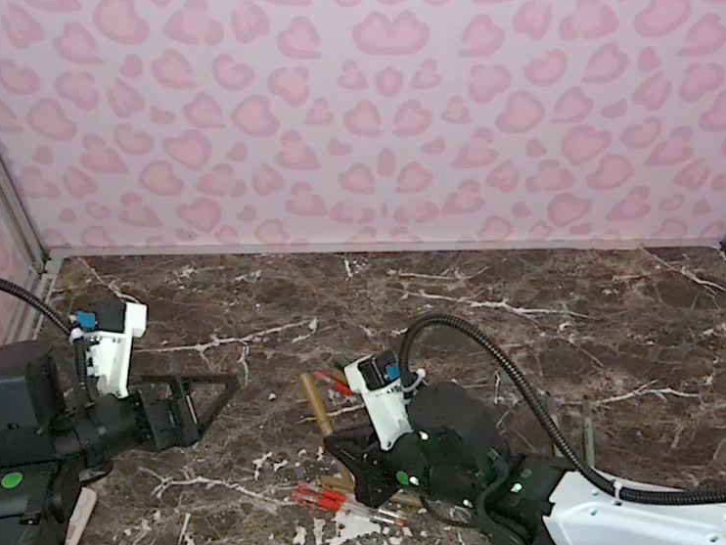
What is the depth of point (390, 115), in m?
1.079
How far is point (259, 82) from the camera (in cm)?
103.9
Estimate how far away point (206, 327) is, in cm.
113.6
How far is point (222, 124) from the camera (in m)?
1.088
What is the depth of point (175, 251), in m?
1.245
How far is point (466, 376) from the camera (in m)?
1.072
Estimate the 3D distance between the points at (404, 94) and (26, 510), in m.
0.757
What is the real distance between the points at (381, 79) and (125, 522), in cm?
68.9
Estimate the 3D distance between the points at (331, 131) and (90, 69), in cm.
34.9
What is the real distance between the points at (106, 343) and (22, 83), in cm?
54.0
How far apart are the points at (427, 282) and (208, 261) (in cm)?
36.5
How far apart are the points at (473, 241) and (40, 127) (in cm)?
71.3
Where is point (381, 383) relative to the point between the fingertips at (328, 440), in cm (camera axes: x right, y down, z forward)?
5.4, -7.5, -10.5
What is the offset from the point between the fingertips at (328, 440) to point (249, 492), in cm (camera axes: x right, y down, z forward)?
-10.7, 9.3, 13.9
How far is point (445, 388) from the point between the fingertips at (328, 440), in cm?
20.4
